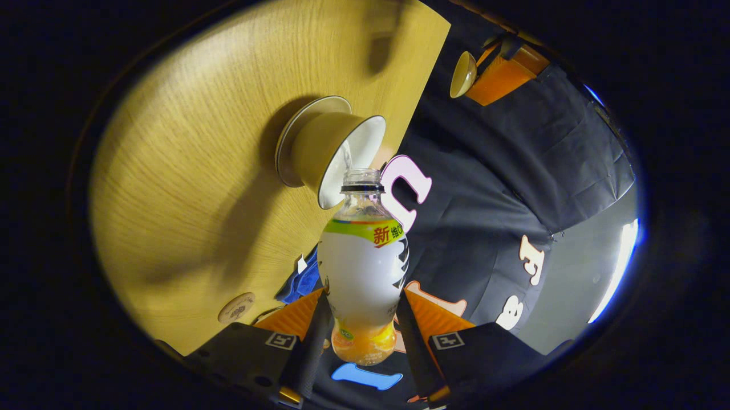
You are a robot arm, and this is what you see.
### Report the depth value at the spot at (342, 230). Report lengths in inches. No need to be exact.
4 in

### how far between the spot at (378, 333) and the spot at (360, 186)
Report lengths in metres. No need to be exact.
0.13 m

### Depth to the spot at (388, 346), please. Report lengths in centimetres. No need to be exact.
12 cm

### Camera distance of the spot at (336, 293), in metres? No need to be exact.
0.11 m

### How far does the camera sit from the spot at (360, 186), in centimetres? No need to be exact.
11 cm

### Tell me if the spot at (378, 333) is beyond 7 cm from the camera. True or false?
true

